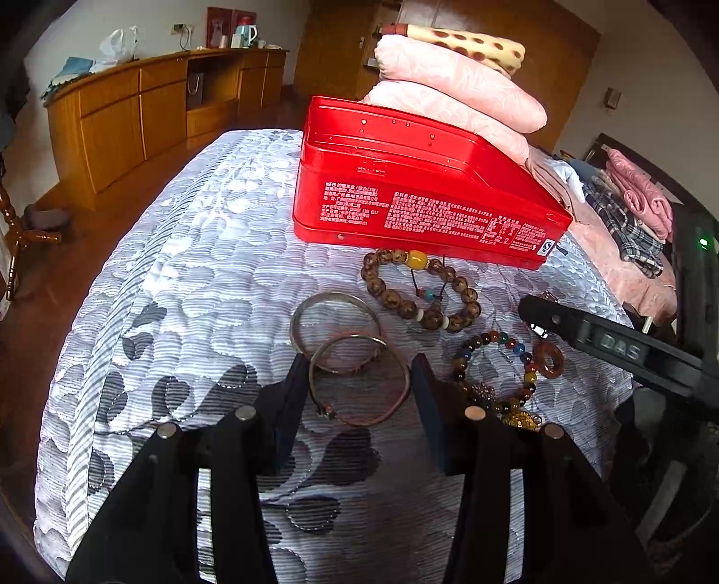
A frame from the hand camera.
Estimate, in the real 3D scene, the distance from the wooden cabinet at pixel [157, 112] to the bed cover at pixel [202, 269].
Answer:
160.3 cm
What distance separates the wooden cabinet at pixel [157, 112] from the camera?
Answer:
93.1 cm
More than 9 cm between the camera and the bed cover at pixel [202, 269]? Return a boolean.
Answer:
true
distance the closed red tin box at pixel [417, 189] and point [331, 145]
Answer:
22.9 cm
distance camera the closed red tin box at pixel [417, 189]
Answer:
16.4 cm
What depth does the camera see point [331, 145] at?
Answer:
33.3 cm
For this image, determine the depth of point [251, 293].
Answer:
14.8 cm
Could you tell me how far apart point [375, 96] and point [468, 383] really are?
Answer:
98.7 cm
